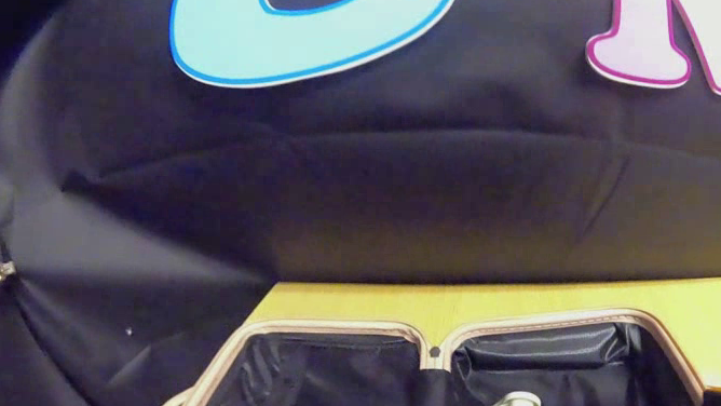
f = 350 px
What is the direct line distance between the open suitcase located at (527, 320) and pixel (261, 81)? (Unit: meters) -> Approximately 0.366 m.
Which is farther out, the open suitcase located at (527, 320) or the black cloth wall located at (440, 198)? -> My answer is the black cloth wall.
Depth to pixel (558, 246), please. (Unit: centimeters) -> The depth is 37.5 cm.
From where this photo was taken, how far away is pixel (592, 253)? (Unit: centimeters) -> Roughly 37.0 cm.
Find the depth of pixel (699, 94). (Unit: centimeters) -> Pixel (699, 94) sits about 21.0 cm away.
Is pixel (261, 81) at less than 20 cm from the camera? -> No
